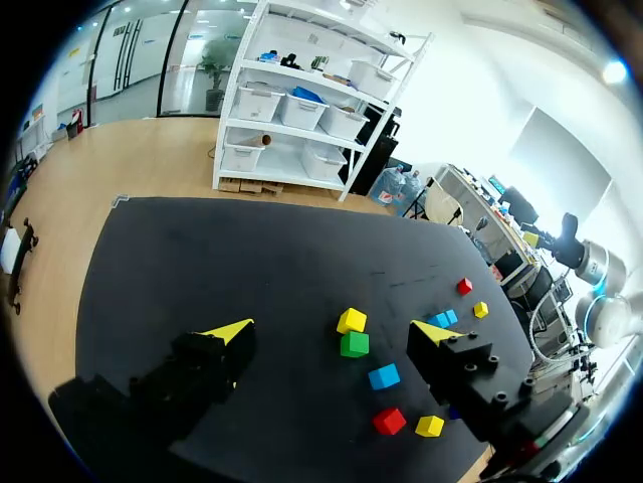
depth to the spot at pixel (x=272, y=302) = 28.9 cm
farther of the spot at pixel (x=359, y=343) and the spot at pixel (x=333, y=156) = The spot at pixel (x=333, y=156)
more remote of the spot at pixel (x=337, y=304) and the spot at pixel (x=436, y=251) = The spot at pixel (x=436, y=251)
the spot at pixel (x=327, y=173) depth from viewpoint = 171.0 cm
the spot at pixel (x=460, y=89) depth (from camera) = 171.8 cm
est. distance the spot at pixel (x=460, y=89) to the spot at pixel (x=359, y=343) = 299.9 cm
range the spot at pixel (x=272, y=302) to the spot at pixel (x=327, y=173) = 158.0 cm
